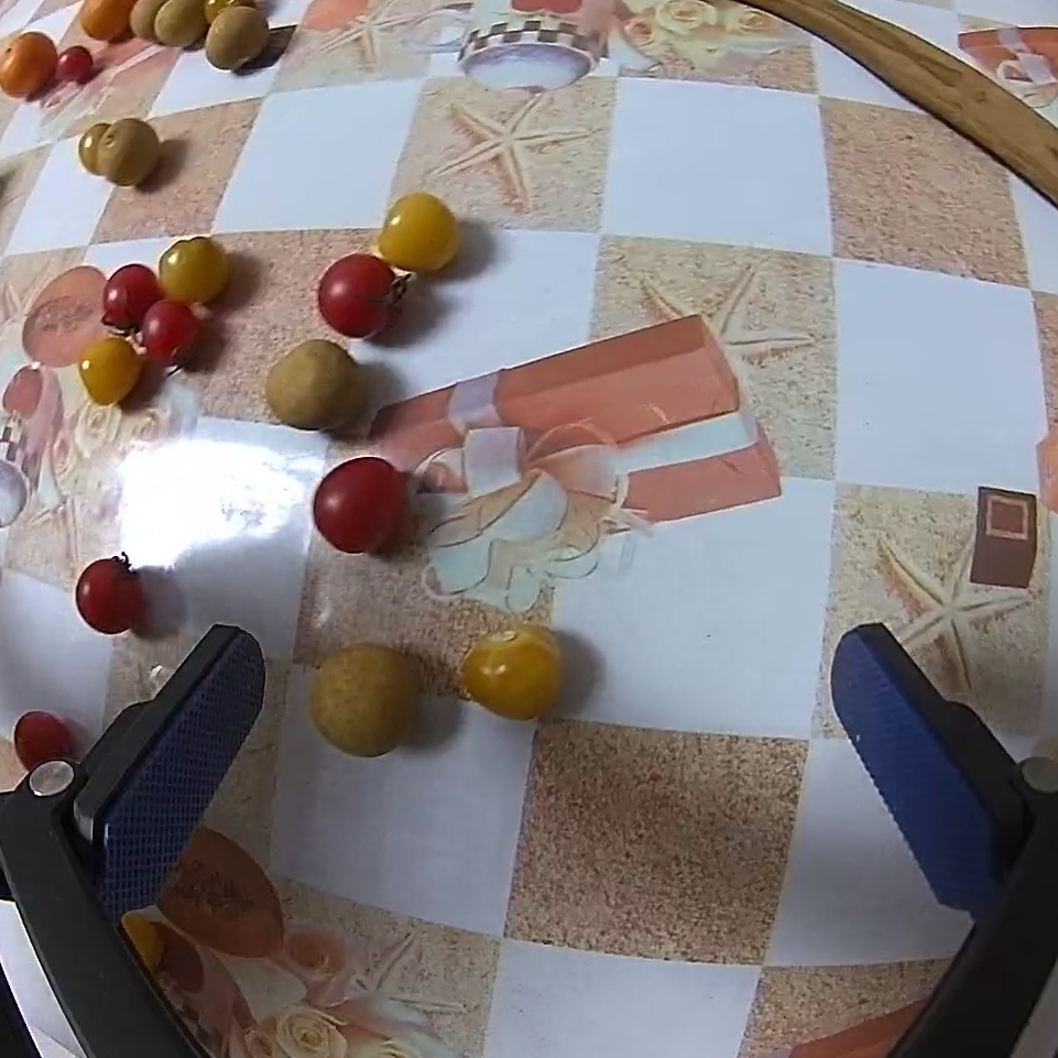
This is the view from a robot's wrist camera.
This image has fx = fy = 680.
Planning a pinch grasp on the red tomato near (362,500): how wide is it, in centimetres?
approximately 2.3cm

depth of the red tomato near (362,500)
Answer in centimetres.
approximately 15.6cm

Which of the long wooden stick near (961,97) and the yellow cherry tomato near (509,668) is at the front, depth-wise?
the yellow cherry tomato

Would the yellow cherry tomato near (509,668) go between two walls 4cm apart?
yes

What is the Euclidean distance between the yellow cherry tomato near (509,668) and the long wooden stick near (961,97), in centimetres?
approximately 21.9cm

